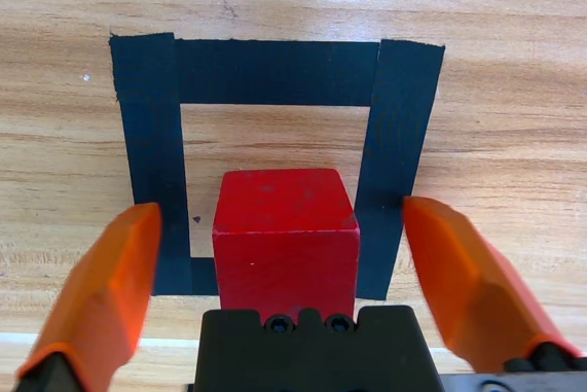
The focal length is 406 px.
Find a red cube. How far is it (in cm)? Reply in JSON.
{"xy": [285, 237], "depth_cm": 10.6}
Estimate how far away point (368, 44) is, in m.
0.12
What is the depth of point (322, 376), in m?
0.07
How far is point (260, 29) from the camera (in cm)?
12.1
